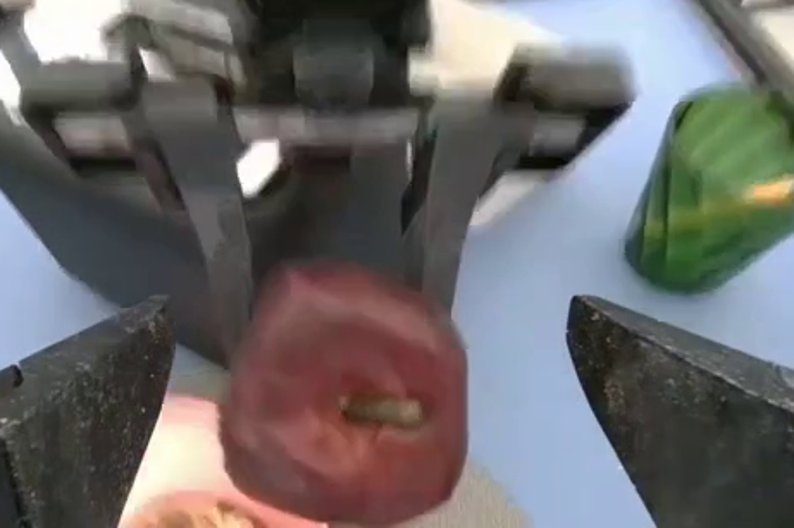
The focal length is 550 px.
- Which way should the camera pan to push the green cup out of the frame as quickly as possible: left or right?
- left
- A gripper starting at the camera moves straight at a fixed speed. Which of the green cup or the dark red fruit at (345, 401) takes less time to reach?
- the dark red fruit
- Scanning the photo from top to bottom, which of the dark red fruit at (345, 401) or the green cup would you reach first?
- the green cup
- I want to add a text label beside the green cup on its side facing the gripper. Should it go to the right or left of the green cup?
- left
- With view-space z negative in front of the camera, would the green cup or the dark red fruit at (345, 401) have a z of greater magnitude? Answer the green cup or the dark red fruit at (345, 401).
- the green cup
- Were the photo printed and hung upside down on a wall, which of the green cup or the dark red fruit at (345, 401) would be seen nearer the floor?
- the green cup
